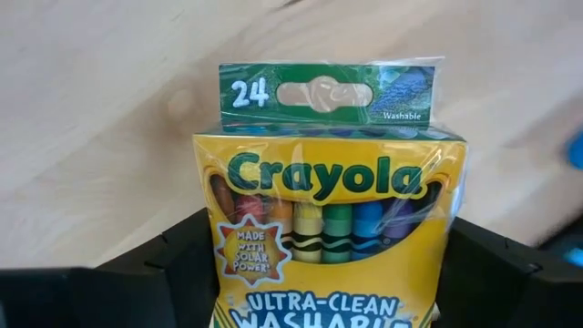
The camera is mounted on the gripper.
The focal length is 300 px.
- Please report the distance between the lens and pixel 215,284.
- 9 cm.
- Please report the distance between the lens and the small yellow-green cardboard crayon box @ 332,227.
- 8 cm.
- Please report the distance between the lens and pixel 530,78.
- 18 cm.
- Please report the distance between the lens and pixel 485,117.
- 18 cm.
